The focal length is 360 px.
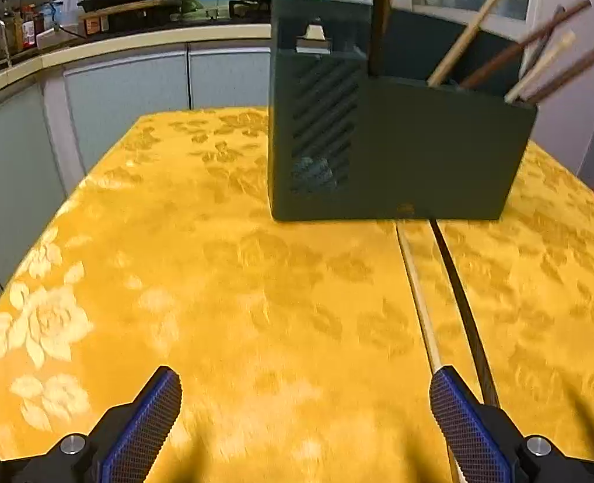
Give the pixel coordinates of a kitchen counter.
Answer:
[12, 66]

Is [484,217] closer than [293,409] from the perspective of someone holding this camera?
No

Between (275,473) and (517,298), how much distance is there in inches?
7.75

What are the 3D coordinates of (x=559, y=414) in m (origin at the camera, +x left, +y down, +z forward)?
(-0.147, 0.092, 0.143)

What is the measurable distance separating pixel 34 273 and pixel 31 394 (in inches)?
4.16

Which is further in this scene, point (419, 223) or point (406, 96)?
point (419, 223)

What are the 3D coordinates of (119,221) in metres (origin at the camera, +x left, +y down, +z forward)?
(0.143, -0.019, 0.267)

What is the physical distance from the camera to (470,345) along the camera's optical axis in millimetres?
184

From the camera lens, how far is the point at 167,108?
880 mm

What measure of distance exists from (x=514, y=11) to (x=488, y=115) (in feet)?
2.320

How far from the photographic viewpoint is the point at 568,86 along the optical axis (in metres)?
0.632

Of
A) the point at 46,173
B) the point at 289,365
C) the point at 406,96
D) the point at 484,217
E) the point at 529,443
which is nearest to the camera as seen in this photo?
the point at 529,443

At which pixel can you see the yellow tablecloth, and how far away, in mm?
(216, 270), 226 mm

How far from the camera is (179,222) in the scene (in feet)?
0.870

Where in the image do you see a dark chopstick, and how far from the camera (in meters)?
(461, 299), 0.212 meters

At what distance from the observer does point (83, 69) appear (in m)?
0.767

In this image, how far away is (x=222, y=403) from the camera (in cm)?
15.2

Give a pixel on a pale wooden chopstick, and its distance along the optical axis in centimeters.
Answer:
[420,299], 21.0 centimeters

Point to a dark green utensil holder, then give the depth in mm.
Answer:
(397, 148), 240 mm

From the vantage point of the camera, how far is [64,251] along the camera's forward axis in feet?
0.768

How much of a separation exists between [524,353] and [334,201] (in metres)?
0.168

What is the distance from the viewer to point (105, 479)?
5.8 cm
